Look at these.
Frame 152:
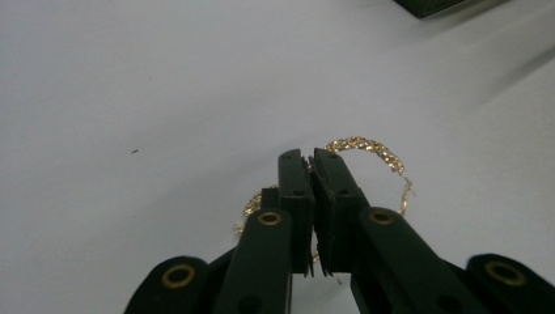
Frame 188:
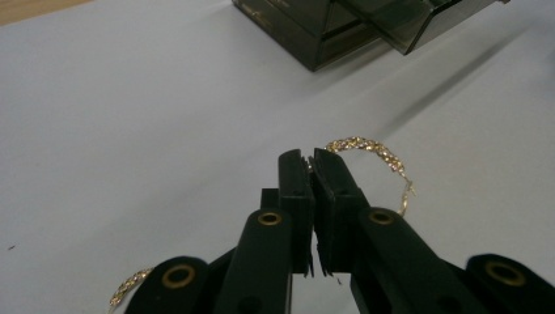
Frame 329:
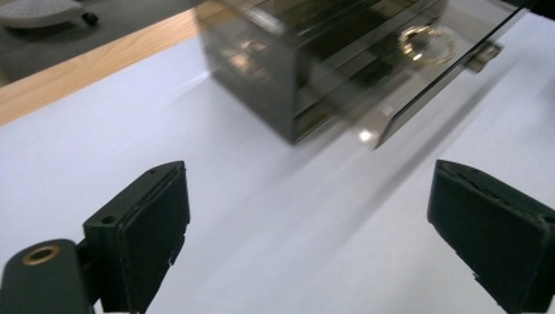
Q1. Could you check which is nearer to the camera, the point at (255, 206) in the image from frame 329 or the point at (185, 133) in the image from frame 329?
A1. point at (255, 206) in the image from frame 329

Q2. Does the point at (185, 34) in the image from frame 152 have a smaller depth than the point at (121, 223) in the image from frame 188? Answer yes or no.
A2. no

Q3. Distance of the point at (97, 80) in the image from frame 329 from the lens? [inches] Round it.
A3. 13

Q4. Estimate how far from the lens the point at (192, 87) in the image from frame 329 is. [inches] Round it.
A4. 12

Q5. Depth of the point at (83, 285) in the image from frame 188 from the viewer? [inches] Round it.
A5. 6

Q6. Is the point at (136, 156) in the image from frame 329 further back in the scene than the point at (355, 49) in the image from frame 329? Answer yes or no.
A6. yes

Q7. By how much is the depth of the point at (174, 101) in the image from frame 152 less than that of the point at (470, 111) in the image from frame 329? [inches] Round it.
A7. 4

